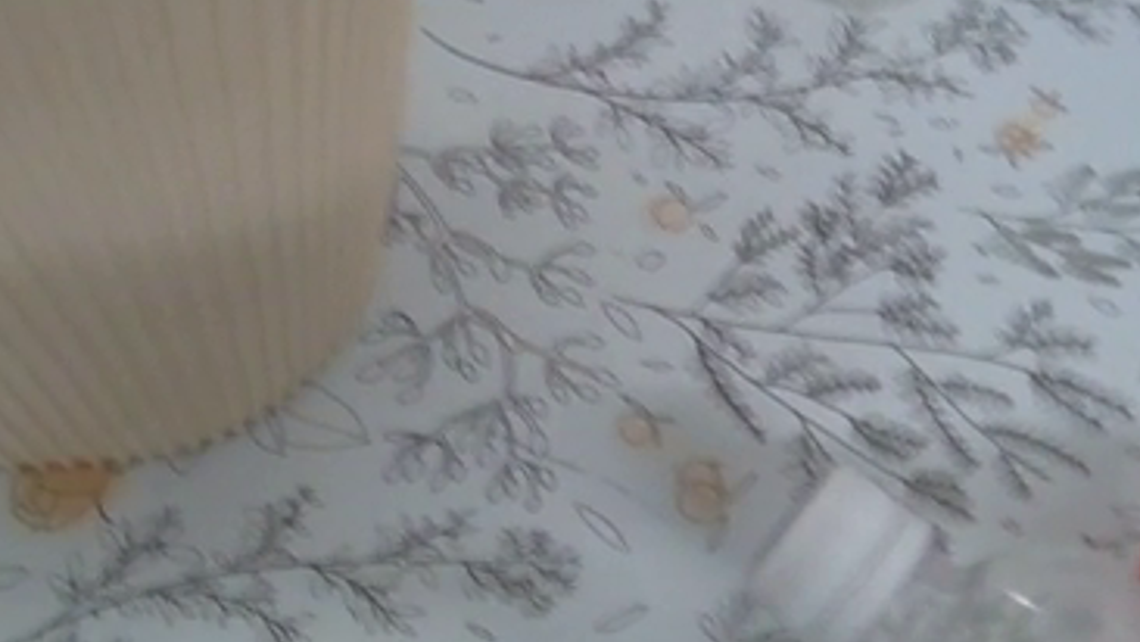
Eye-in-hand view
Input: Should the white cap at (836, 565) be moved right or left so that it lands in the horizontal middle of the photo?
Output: left
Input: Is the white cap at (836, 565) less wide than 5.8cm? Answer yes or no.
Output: Yes.
